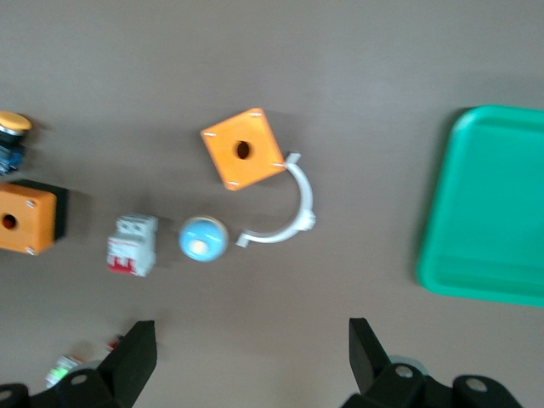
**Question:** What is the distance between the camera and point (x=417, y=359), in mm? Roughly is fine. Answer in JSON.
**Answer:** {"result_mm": 535}

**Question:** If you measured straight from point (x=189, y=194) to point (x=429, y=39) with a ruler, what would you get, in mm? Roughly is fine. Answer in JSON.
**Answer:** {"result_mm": 375}

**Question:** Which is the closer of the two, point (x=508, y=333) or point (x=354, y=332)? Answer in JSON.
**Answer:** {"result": "point (x=354, y=332)"}

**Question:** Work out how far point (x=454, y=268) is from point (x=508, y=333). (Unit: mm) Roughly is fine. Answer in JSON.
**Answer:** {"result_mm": 154}

